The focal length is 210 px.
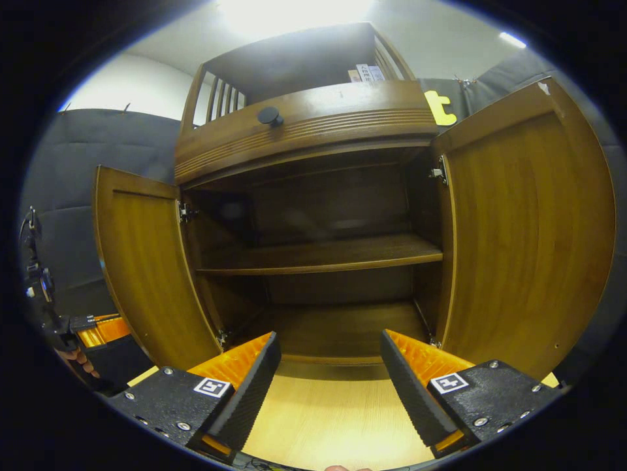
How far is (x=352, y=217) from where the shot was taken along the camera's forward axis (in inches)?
25.86

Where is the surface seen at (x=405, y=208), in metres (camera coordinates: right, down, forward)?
(0.291, -0.099, 0.612)

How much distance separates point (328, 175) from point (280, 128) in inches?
13.81

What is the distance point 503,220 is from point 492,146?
0.092 metres

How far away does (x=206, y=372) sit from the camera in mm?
78

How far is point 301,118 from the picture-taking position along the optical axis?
308 mm

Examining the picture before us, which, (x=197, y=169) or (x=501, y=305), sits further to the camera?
(x=197, y=169)

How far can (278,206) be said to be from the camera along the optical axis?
697 millimetres

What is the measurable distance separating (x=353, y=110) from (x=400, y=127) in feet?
0.275

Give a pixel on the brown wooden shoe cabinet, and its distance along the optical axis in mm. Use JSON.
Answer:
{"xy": [300, 131], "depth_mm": 311}

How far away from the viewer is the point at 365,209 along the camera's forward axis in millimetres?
644

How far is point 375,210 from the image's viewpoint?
25.15 inches

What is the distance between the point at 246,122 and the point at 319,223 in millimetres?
429

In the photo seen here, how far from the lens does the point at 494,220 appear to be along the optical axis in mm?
170

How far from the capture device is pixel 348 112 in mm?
289

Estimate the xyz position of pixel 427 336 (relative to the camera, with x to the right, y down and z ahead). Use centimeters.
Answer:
(29.1, 29.7, 42.5)

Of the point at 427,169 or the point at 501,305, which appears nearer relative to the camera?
the point at 501,305

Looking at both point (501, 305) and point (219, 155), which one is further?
point (219, 155)

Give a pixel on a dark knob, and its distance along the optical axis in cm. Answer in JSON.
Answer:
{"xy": [269, 116], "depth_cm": 29.0}

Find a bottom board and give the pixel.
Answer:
(333, 330)
